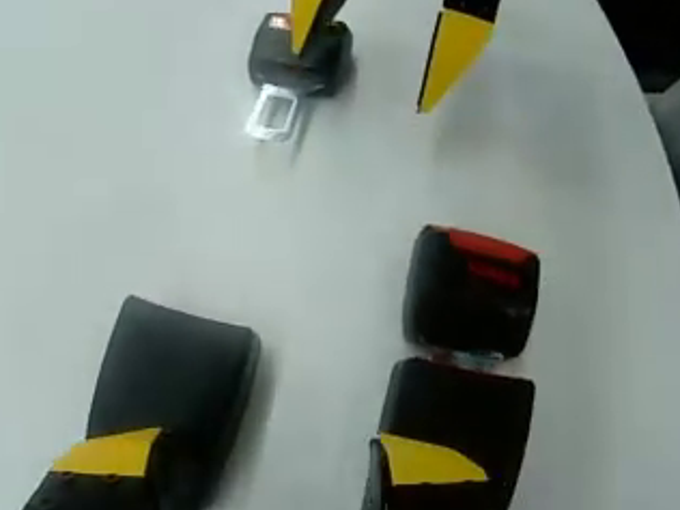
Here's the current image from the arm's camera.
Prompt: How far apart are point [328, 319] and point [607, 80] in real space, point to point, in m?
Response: 0.251

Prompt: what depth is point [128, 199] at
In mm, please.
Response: 191

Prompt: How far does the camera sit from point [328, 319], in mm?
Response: 178

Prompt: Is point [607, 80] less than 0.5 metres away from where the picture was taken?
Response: Yes.

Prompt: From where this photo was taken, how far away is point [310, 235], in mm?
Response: 192

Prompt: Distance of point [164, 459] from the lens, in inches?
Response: 3.7

